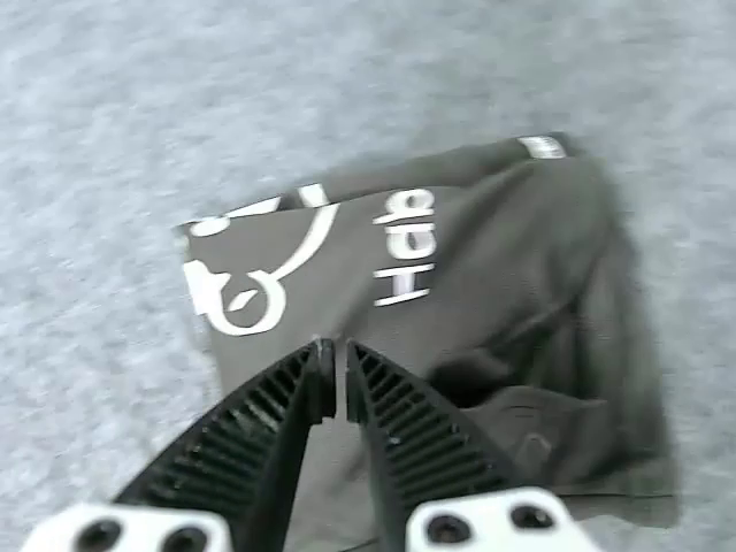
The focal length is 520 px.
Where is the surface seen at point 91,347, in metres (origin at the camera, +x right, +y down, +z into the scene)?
(-0.118, 0.035, 0.236)

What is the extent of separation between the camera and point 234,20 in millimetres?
226

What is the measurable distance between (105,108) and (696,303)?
269 millimetres

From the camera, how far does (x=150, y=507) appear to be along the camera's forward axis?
0.078m

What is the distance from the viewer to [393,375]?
0.115 meters

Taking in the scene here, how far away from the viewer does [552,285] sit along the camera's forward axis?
0.217 meters

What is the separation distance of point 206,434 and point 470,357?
13.4cm

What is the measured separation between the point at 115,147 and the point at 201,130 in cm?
3.9

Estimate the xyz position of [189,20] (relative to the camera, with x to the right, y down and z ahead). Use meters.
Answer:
(-0.071, -0.108, 0.227)

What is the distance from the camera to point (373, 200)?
0.712 feet

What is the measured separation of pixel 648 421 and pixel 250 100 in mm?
220

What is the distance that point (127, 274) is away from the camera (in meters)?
0.234

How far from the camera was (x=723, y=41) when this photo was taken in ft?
0.717

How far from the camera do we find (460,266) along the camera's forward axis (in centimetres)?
21.5

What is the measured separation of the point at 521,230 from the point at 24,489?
25.2cm

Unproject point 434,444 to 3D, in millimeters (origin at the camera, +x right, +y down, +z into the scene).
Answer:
(14, 31, 93)

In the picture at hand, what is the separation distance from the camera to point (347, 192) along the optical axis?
0.226 meters
